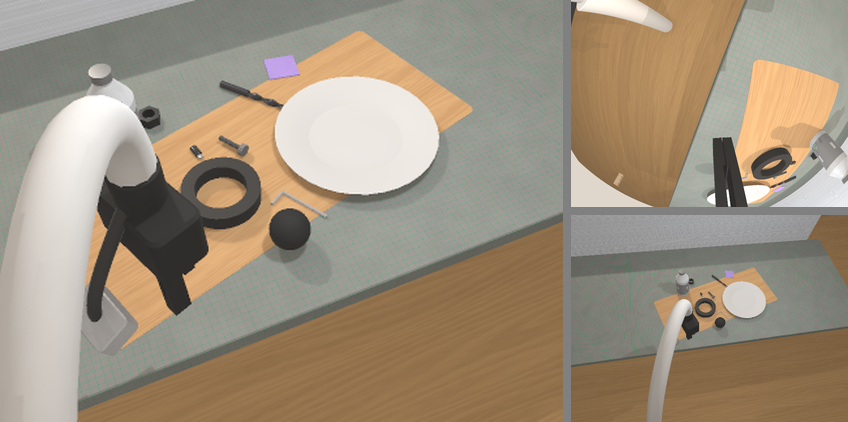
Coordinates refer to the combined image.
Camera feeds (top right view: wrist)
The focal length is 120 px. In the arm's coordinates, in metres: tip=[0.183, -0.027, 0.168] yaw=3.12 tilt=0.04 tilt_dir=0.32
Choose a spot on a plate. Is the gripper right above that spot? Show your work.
Plate: pixel (749, 192)
Where the gripper would land: (717, 102)
Error right in the image ≈ 0.134 m
Error up in the image ≈ -0.393 m
Image right, in the arm's axes = (cos(yaw), sin(yaw)) = (cos(3.12), sin(3.12)) = (-1.000, 0.022)
Image up, in the arm's axes = (-sin(yaw), cos(yaw)) = (-0.022, -1.000)
Move = error right × image right + error up × image up = 0.134 × (-1.000, 0.022) + (-0.393) × (-0.022, -1.000) = (-0.125, 0.396) m
Target = tip + move = (0.183, -0.027) + (-0.125, 0.396) = (0.058, 0.369) m
Length of the move = √((-0.125)² + 0.396²) = 0.415 m
Lined up (within 0.02 m)? 0.415 ≥ 0.02, so no
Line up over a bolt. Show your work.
Bolt: pixel (782, 173)
Where the gripper would land: (717, 102)
Error right in the image ≈ 0.218 m
Error up in the image ≈ -0.252 m
Image right, in the arm's axes = (cos(yaw), sin(yaw)) = (cos(3.12), sin(3.12)) = (-1.000, 0.022)
Image up, in the arm's axes = (-sin(yaw), cos(yaw)) = (-0.022, -1.000)
Move = error right × image right + error up × image up = 0.218 × (-1.000, 0.022) + (-0.252) × (-0.022, -1.000) = (-0.212, 0.257) m
Target = tip + move = (0.183, -0.027) + (-0.212, 0.257) = (-0.029, 0.230) m
Length of the move = √((-0.212)² + 0.257²) = 0.333 m
Lined up before the move (within 0.02 m)? 0.333 ≥ 0.02, so no
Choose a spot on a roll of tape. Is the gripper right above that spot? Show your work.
Roll of tape: pixel (769, 158)
Where the gripper would land: (717, 102)
Error right in the image ≈ 0.120 m
Error up in the image ≈ -0.131 m
Image right, in the arm's axes = (cos(yaw), sin(yaw)) = (cos(3.12), sin(3.12)) = (-1.000, 0.022)
Image up, in the arm's axes = (-sin(yaw), cos(yaw)) = (-0.022, -1.000)
Move = error right × image right + error up × image up = 0.120 × (-1.000, 0.022) + (-0.131) × (-0.022, -1.000) = (-0.117, 0.134) m
Target = tip + move = (0.183, -0.027) + (-0.117, 0.134) = (0.066, 0.107) m
Length of the move = √((-0.117)² + 0.134²) = 0.178 m
Lined up (within 0.02 m)? 0.178 ≥ 0.02, so no
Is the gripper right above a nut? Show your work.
Nut: pixel (813, 155)
Where the gripper would land: (717, 102)
Error right in the image ≈ 0.335 m
Error up in the image ≈ -0.199 m
Image right, in the arm's axes = (cos(yaw), sin(yaw)) = (cos(3.12), sin(3.12)) = (-1.000, 0.022)
Image up, in the arm's axes = (-sin(yaw), cos(yaw)) = (-0.022, -1.000)
Move = error right × image right + error up × image up = 0.335 × (-1.000, 0.022) + (-0.199) × (-0.022, -1.000) = (-0.331, 0.206) m
Target = tip + move = (0.183, -0.027) + (-0.331, 0.206) = (-0.148, 0.179) m
Length of the move = √((-0.331)² + 0.206²) = 0.390 m
Lined up (within 0.02 m)? 0.390 ≥ 0.02, so no
